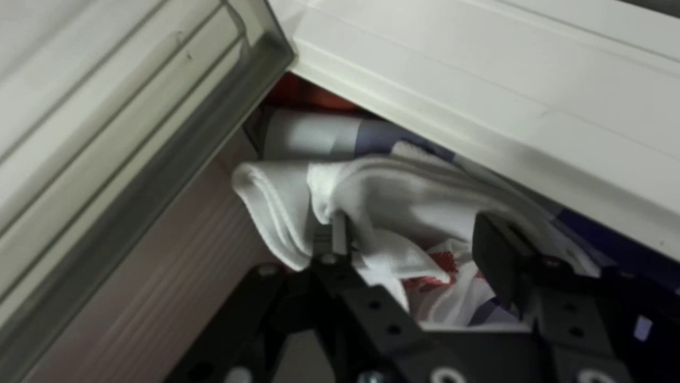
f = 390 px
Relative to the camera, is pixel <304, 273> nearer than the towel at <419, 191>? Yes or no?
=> yes
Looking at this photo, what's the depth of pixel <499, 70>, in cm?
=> Looks like 11.8 cm.
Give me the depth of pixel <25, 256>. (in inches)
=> Maybe 3.9 in.
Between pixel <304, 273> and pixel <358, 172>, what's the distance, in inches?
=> Approximately 2.0 in.
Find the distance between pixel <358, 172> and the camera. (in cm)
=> It's about 15.9 cm away.
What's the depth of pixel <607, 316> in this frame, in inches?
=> That's 4.6 in.
